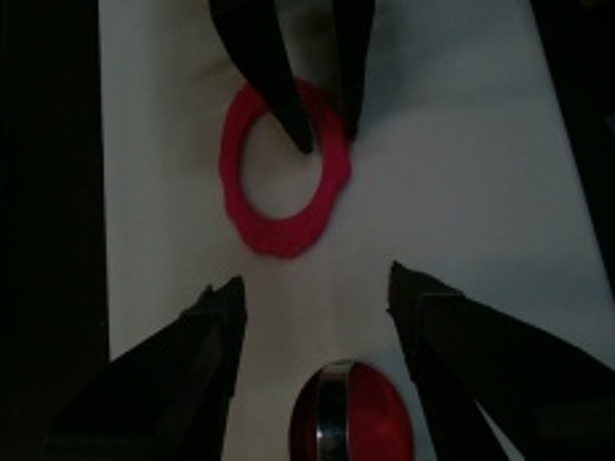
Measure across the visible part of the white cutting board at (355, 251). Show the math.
Actual span ~ 25.3 cm
Edge pixels: (109, 281), (590, 223)
Span in the image = sqrt((590 - 109)**2 + (281 - 223)**2) = 484 px
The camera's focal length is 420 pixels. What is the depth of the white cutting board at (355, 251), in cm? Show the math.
Depth = focal length * actual span / span in the image = 420 * 25.3 / 484 = 22.0 cm
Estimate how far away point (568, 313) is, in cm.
18.3
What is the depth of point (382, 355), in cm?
20.1
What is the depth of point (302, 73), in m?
0.238
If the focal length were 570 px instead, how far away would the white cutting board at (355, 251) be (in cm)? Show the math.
Depth = focal length * actual span / span in the image = 570 * 25.3 / 484 = 29.8 cm
